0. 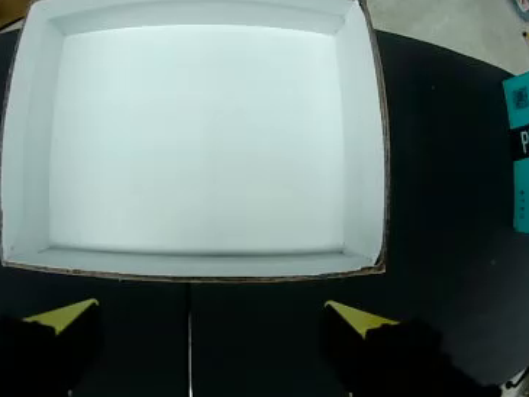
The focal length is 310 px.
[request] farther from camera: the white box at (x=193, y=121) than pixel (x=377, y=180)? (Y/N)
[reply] Y.
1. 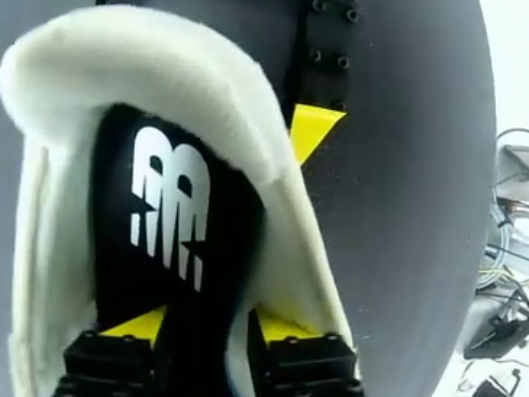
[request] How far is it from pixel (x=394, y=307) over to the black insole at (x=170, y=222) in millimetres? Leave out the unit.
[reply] 150
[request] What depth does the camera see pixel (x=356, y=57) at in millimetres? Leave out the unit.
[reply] 153
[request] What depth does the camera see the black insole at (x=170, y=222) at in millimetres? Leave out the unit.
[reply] 103
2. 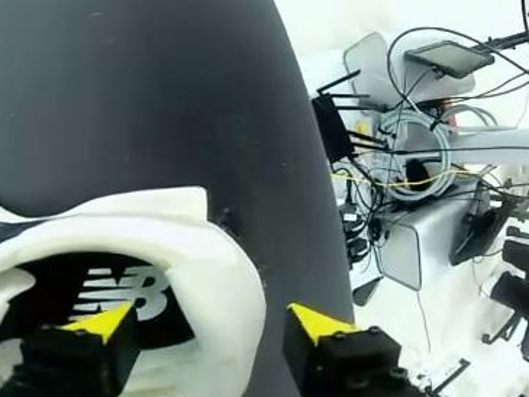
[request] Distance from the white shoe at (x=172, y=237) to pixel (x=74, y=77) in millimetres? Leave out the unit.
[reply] 136
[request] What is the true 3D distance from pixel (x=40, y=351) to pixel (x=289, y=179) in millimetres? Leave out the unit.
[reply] 170
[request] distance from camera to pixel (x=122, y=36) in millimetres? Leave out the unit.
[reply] 161
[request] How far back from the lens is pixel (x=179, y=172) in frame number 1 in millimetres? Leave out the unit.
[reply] 101
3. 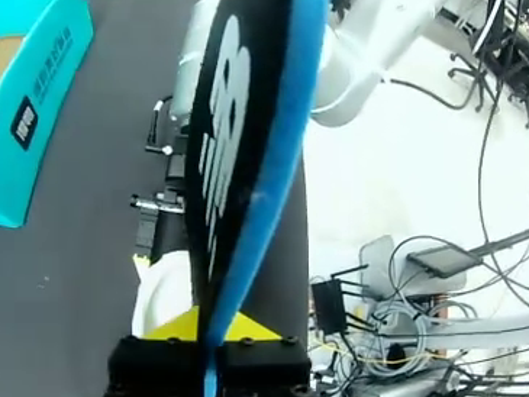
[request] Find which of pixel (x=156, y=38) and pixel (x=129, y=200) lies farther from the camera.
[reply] pixel (x=156, y=38)
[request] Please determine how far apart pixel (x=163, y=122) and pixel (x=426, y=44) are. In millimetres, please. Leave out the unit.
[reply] 2930
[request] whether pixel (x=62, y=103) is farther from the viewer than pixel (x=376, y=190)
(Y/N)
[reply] N.
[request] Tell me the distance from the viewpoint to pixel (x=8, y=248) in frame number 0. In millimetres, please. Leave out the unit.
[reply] 215
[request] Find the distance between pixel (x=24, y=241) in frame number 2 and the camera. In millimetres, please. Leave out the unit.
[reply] 82
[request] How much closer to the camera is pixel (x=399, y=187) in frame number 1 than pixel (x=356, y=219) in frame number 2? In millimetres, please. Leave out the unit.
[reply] 767
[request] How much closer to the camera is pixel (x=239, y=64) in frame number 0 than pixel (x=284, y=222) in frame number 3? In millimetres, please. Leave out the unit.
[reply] 81
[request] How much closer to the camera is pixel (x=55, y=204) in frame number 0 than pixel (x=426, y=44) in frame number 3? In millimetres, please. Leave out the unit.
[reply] 2045
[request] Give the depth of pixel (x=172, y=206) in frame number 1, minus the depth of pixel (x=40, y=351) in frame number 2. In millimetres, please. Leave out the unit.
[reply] 43
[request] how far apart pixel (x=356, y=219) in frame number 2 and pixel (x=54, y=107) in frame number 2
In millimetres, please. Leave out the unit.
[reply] 895
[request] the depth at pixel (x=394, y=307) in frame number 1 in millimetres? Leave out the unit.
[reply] 174
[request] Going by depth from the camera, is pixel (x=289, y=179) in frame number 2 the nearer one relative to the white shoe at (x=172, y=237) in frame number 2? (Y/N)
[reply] N.
